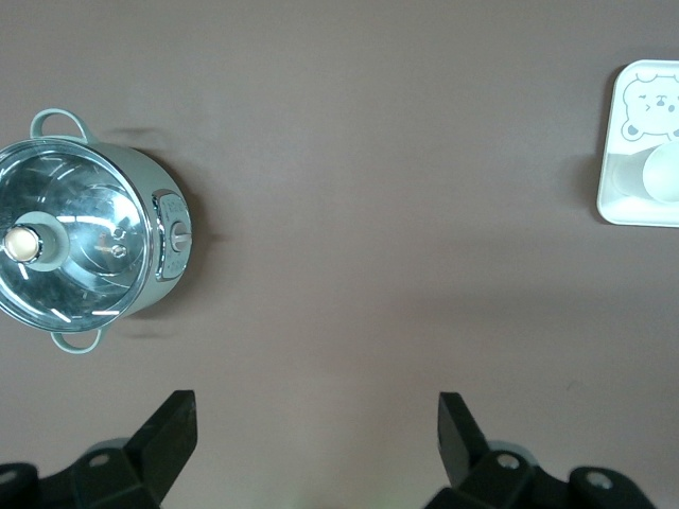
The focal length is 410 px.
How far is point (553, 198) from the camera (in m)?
0.592
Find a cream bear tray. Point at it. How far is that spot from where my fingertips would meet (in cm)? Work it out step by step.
Where the fingertips would meet: pixel (317, 414), depth ≈ 16.4 cm
Cream bear tray: pixel (640, 172), depth ≈ 50.4 cm
Ahead = object depth − fingertip depth = 50.4 − 16.4 = 34.0 cm
Right of the fingertips ≈ 37.8 cm
Down from the fingertips ≈ -17.0 cm
Distance = √(ahead² + right² + down²) = √(34.0² + 37.8² + (-17.0)²) = 53.6 cm
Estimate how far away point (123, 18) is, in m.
0.583
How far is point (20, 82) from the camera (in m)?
0.604
